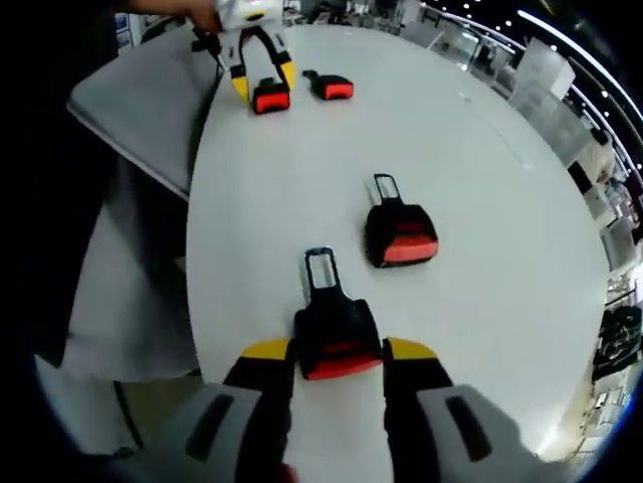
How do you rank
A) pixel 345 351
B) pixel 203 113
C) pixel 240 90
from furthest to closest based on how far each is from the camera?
pixel 203 113, pixel 240 90, pixel 345 351

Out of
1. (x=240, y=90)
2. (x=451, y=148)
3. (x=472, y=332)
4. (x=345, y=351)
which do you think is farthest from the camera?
(x=451, y=148)

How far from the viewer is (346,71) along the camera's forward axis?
0.344 m

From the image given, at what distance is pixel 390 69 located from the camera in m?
0.394

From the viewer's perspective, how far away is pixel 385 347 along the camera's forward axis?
0.330 ft

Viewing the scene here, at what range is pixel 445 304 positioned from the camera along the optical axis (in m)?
0.155

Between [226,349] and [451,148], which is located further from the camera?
[451,148]

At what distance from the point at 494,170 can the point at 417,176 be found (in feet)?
0.579

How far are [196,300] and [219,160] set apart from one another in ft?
0.498

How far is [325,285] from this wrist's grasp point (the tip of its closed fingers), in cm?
4.5

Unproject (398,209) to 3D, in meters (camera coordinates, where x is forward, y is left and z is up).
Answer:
(0.157, -0.053, 0.028)

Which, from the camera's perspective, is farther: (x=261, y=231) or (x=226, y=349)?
(x=261, y=231)

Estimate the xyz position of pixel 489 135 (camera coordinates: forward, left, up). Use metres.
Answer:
(0.307, -0.338, 0.233)

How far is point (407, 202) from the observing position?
194mm

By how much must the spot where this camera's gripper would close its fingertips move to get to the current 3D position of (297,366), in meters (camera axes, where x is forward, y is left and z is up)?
(0.002, 0.026, -0.021)

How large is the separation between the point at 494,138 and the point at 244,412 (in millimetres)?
538

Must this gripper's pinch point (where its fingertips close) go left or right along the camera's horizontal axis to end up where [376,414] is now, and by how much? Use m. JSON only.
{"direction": "right", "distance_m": 0.030}

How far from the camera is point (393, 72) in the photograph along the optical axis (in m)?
0.383

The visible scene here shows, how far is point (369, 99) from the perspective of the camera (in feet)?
0.935

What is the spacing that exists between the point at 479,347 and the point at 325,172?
22.3 cm

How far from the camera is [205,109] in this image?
28.9 cm

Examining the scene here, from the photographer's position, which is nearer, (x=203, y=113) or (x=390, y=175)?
(x=390, y=175)

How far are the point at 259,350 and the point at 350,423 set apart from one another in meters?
0.094

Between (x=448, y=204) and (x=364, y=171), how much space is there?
3.85 inches

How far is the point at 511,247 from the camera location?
0.616 feet

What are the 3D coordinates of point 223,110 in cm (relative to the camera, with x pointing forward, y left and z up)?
(24.9, 16.4, 21.0)

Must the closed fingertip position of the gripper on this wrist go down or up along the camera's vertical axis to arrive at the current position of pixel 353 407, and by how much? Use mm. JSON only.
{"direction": "down", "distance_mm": 52}
